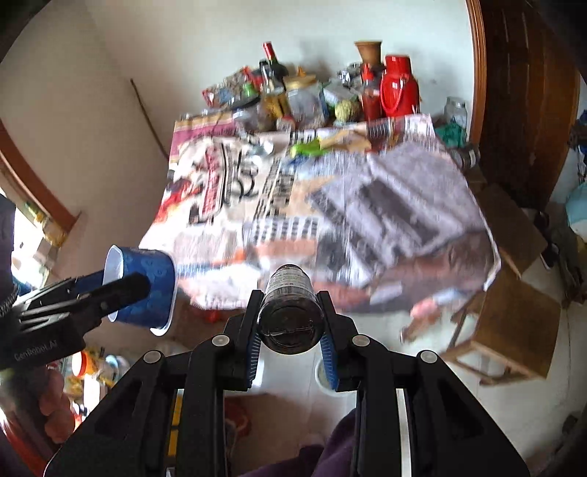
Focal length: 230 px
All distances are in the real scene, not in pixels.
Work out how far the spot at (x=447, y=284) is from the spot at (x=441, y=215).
Around 4.5 in.

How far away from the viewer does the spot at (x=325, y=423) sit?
Close to 27.8 in.

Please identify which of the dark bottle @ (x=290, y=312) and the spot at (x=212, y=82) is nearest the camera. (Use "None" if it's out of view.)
That's the dark bottle @ (x=290, y=312).

